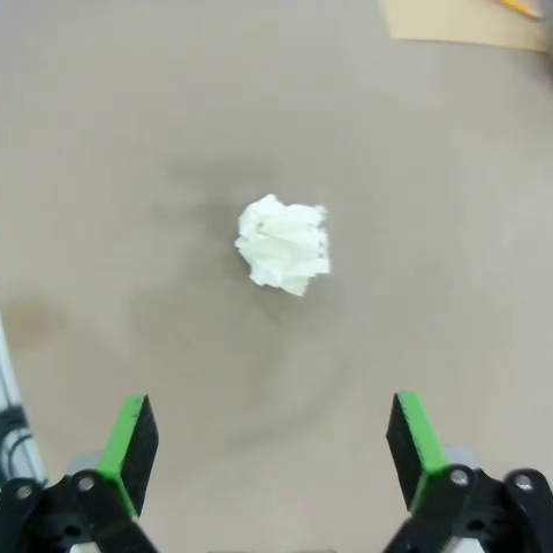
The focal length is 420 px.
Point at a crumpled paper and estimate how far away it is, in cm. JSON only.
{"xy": [281, 244], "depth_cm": 28.9}
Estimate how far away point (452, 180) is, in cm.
33.3
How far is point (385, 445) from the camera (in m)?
0.355
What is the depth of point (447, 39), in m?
0.317
